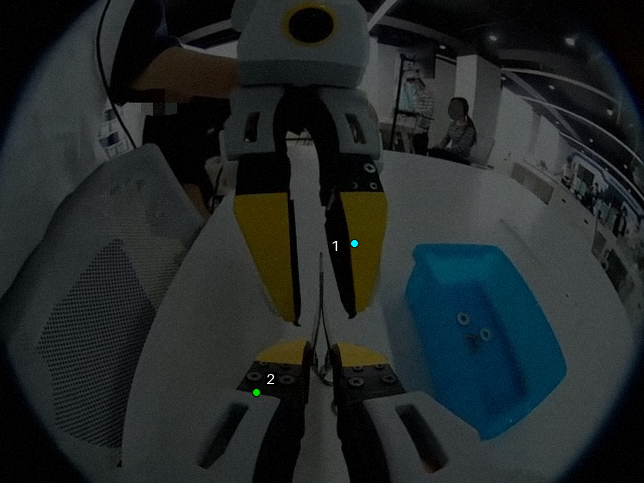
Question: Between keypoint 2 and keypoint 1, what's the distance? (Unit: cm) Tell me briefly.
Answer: ~6.8 cm

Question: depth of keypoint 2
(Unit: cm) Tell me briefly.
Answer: About 6.1 cm from the camera.

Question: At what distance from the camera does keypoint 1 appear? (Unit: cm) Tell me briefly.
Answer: Somewhere near 8.1 cm.

